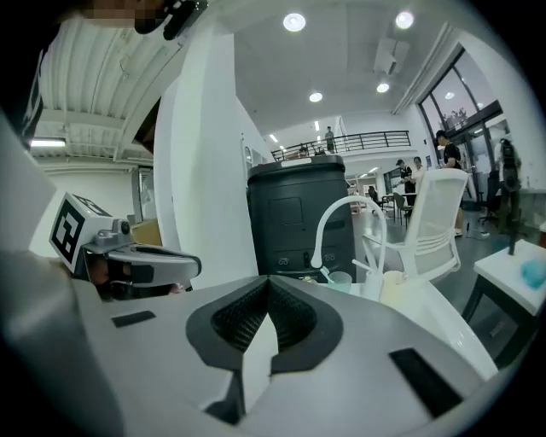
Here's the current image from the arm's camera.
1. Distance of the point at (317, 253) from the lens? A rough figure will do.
About 32 centimeters.
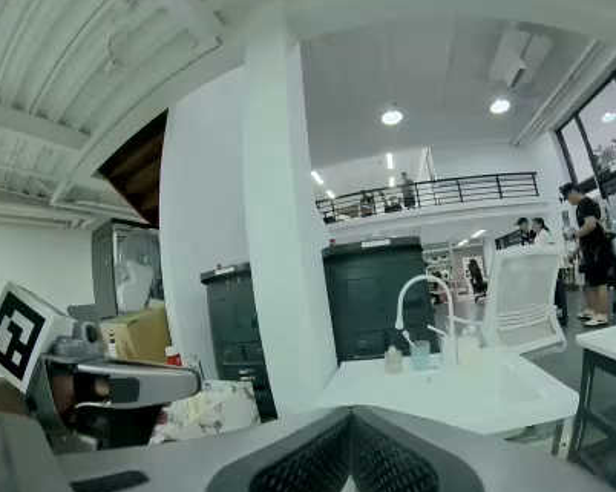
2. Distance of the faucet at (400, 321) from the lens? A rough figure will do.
About 71 centimeters.
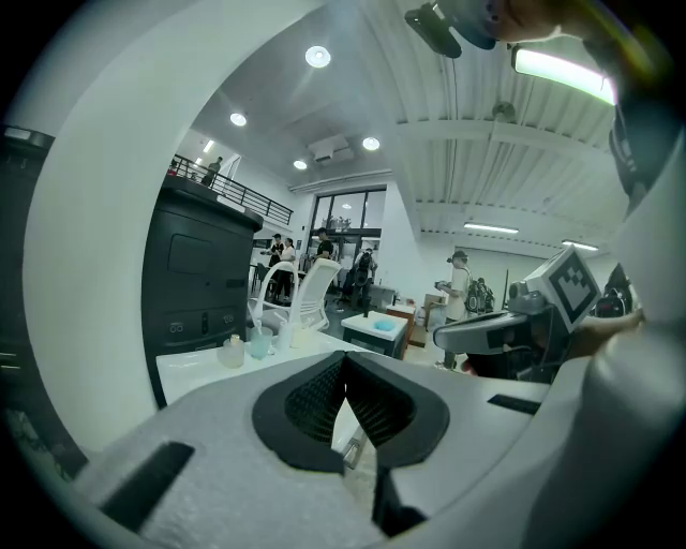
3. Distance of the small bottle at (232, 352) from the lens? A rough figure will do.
About 41 centimeters.
